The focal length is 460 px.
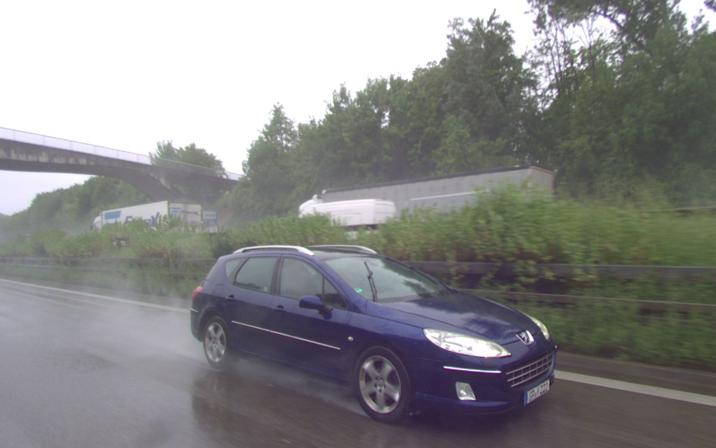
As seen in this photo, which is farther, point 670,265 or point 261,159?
point 261,159

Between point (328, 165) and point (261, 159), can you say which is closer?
point (328, 165)

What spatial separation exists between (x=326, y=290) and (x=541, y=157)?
3782 cm

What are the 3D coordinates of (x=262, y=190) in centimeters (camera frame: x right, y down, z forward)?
(-1126, -376, 5524)

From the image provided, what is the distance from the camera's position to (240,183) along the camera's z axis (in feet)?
199

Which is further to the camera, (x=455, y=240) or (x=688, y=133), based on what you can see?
(x=688, y=133)

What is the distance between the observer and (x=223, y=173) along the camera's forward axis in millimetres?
80027

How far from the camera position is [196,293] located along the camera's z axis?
18.4 ft

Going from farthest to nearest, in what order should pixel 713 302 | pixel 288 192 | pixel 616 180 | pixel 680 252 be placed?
pixel 288 192 > pixel 616 180 > pixel 680 252 > pixel 713 302

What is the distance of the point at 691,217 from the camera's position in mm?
6578

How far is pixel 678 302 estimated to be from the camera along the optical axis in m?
5.54

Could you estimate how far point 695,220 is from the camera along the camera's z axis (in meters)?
5.75

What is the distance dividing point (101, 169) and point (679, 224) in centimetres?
5399

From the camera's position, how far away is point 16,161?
42703mm

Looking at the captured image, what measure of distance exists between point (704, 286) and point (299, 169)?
45.2 meters

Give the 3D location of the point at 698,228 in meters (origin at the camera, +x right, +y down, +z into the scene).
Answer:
(4.49, 0.05, 5.91)

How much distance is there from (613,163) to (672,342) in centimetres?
2591

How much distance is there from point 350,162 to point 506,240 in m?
38.4

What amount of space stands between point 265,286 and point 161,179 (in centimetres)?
5464

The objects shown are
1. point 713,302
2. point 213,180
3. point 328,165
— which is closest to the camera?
point 713,302

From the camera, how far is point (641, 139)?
2688 centimetres

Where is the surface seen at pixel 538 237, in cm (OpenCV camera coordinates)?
(268, 20, 673)

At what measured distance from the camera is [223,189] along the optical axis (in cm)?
6781
